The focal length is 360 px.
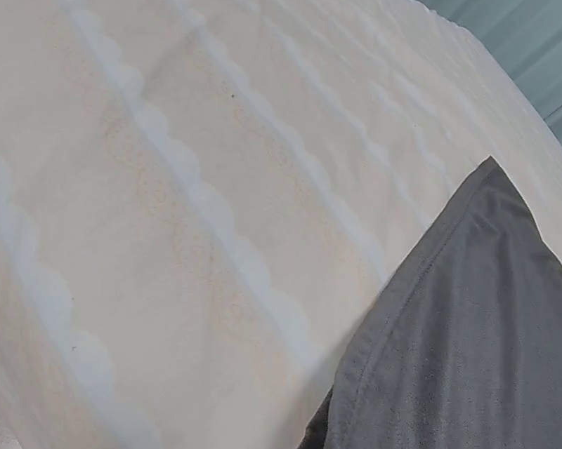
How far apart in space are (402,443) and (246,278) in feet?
0.329

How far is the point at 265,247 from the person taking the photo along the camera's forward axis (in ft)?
0.548

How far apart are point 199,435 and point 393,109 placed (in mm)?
315

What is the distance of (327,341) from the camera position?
0.507 ft

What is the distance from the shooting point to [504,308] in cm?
23.3

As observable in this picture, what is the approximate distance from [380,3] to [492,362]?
2.054ft

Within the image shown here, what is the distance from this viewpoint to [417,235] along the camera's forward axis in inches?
9.38

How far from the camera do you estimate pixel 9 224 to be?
0.126 meters

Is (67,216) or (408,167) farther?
(408,167)

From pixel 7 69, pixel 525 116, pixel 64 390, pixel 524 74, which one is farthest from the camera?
pixel 524 74

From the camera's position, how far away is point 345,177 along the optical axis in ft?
0.759

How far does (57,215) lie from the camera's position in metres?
0.132

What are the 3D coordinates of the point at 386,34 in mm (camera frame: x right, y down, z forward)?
(139, -271, 481)

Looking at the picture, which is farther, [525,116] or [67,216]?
[525,116]

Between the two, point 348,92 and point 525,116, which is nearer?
point 348,92

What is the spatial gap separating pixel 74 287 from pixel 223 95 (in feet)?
0.457

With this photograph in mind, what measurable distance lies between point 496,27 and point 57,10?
1.750 metres

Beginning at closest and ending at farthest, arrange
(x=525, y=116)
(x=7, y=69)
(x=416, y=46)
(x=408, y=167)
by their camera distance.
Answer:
(x=7, y=69) < (x=408, y=167) < (x=416, y=46) < (x=525, y=116)

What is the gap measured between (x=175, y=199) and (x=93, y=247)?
0.040 meters

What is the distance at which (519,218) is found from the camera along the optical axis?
330mm

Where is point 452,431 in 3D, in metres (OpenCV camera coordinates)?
(0.085, 0.101, 0.149)

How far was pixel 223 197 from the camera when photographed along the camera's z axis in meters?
0.170

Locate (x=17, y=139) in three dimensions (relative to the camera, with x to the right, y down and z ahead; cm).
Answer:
(-11.2, -4.0, 14.0)
